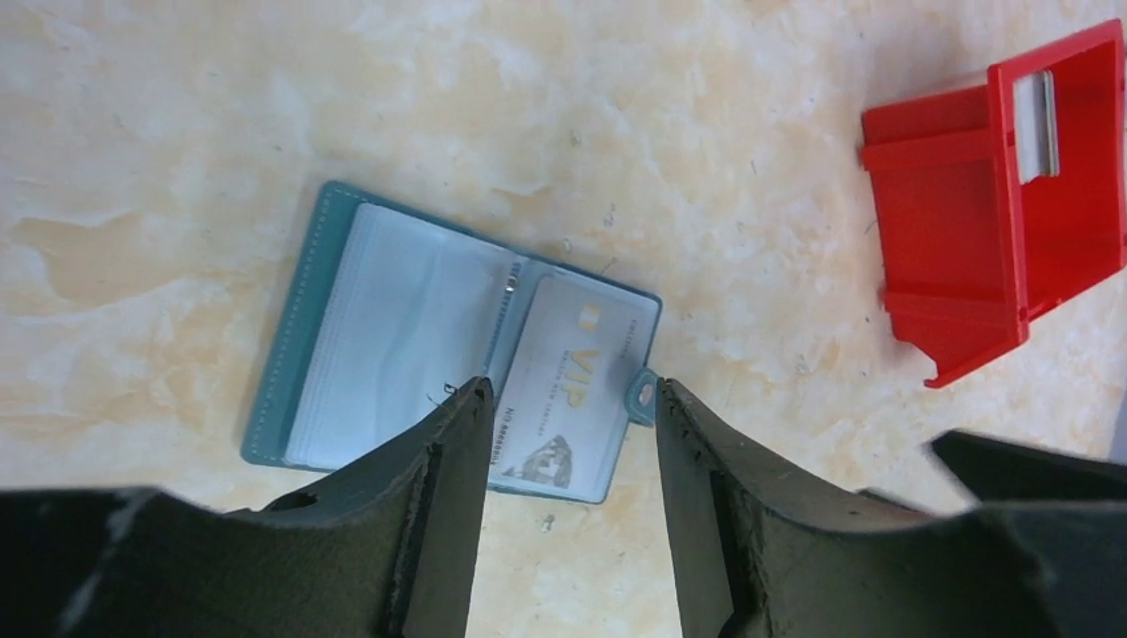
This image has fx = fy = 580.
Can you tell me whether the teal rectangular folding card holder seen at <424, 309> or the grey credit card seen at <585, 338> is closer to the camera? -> the teal rectangular folding card holder
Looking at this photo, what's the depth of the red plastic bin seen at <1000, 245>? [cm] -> 28.5 centimeters
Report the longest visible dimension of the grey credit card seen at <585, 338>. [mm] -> 95 millimeters
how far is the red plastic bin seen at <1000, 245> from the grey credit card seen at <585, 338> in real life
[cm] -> 21.6 centimeters
